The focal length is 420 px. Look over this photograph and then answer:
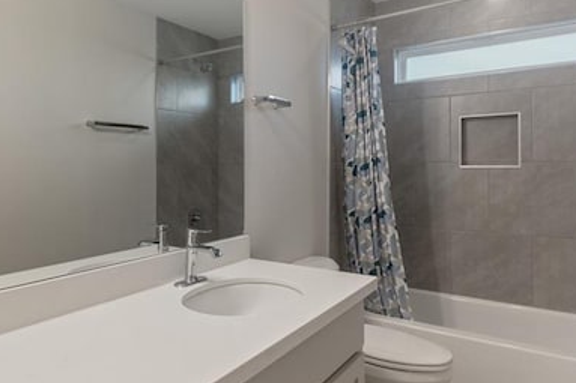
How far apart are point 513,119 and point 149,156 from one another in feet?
7.58

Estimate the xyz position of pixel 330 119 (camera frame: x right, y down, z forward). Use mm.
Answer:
(238, -442, 2533)

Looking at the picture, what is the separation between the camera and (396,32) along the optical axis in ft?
9.82

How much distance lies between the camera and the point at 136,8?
49.9 inches

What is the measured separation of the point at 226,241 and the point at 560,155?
82.0 inches

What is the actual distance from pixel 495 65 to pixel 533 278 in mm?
1319

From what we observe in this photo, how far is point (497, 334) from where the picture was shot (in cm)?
275

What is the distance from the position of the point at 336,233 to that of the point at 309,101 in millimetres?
854

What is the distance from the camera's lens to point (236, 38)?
169 centimetres

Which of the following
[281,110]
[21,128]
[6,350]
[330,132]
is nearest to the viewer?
[6,350]

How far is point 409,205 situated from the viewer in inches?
119

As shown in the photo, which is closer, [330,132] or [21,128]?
[21,128]

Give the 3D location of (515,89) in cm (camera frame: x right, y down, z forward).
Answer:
(136, -63, 269)

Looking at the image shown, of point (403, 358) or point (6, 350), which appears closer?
point (6, 350)

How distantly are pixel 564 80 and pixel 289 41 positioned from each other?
1.65 meters

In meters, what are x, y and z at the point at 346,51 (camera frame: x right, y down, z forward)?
(0.35, -0.86, 2.57)

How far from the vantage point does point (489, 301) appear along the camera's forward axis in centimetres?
280

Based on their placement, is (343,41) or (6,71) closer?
(6,71)

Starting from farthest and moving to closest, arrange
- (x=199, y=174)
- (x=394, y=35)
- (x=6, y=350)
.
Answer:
1. (x=394, y=35)
2. (x=199, y=174)
3. (x=6, y=350)

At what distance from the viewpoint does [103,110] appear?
118 centimetres

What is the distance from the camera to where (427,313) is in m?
2.95

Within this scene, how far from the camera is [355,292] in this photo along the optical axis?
1268 mm

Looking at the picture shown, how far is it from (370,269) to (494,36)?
5.44ft
